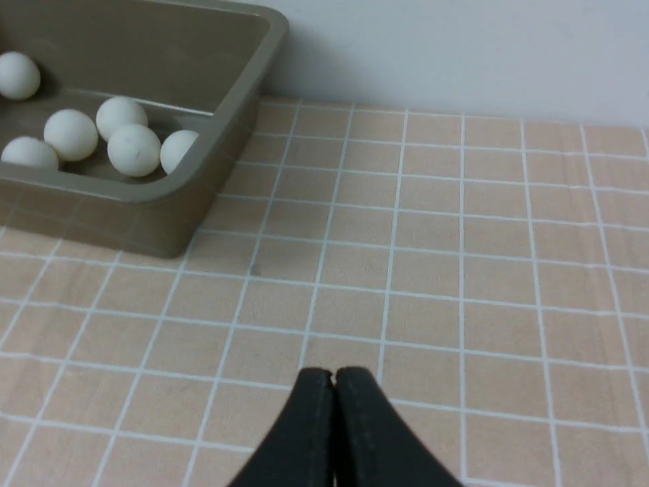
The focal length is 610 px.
Measured from the camera, the spot at pixel (311, 100) sits behind the spot at pixel (93, 302) by 0.152 m.
The straight-line distance between the spot at pixel (472, 261) and the spot at pixel (311, 100) is 0.226 m.
Subtracting the depth of the spot at pixel (356, 296) from that of the spot at pixel (236, 167) gives 0.091 m.
From the viewpoint of this photo, the spot at pixel (472, 261) is 0.420 m away.
The spot at pixel (464, 460) and the spot at pixel (236, 167) sit about 0.283 m from each other.
